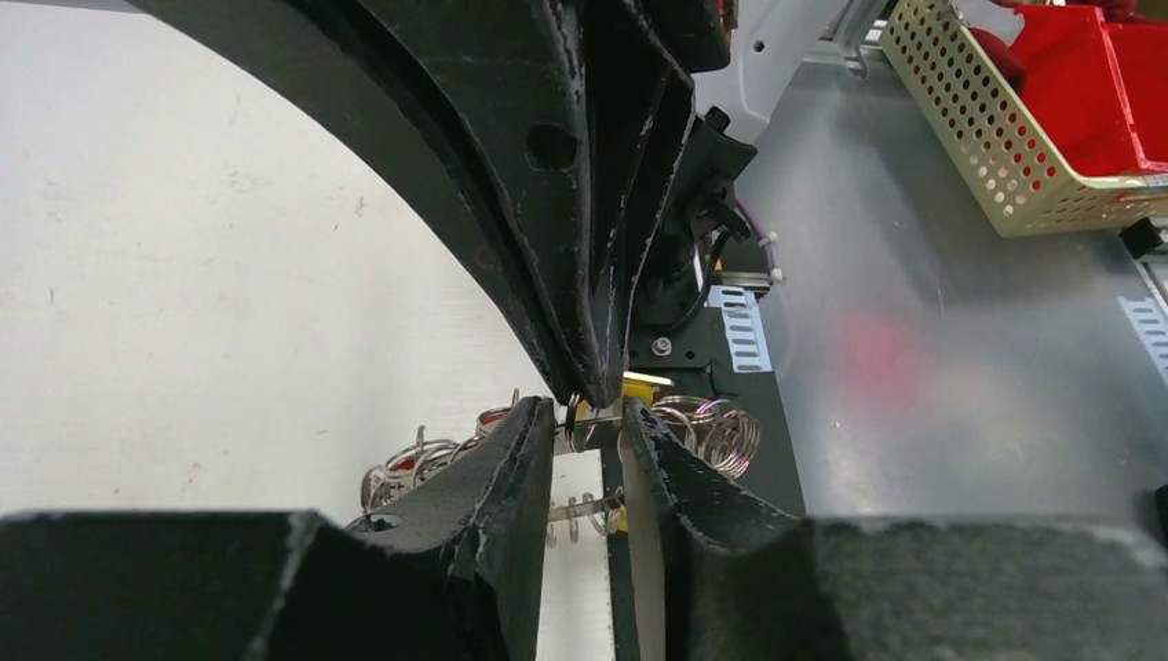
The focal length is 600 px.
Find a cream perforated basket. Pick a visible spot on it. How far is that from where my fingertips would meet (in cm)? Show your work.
Where the fingertips would meet: at (585, 409), depth ≈ 14.9 cm
Cream perforated basket: at (1036, 198), depth ≈ 48.7 cm
Ahead = object depth - fingertip depth = 48.7 - 14.9 = 33.8 cm
Right of the fingertips ≈ 36.8 cm
Down from the fingertips ≈ -13.1 cm
Straight-line distance = sqrt(ahead^2 + right^2 + down^2) = sqrt(33.8^2 + 36.8^2 + (-13.1)^2) = 51.7 cm
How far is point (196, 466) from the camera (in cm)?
33.9
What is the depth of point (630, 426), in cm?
12.1
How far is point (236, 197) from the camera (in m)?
0.43
